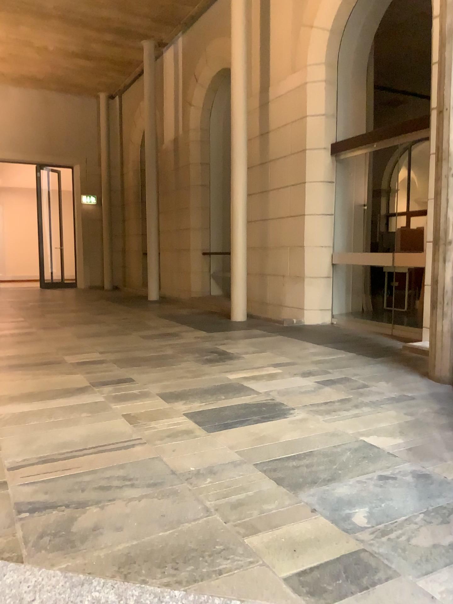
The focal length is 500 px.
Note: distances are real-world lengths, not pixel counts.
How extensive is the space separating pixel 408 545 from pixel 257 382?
6.36 feet

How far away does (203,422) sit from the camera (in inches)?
103

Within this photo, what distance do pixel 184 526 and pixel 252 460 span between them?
575 mm

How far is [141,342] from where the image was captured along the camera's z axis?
4.77 metres

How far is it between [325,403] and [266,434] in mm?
609

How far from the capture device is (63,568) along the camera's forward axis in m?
1.41

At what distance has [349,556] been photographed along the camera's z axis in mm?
1440

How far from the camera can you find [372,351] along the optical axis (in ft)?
14.1

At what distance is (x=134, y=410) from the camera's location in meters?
2.79

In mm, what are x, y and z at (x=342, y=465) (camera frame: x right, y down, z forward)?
(480, 698, 2076)

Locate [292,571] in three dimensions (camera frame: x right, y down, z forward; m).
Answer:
(0.18, 0.75, 1.38)

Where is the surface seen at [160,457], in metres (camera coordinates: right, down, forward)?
(-0.28, 0.70, 2.16)

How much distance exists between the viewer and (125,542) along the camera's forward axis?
1.53m

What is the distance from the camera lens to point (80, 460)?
212 centimetres

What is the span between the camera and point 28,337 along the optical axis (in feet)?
16.1

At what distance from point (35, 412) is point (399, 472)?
1867mm

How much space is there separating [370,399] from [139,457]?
1.48 metres
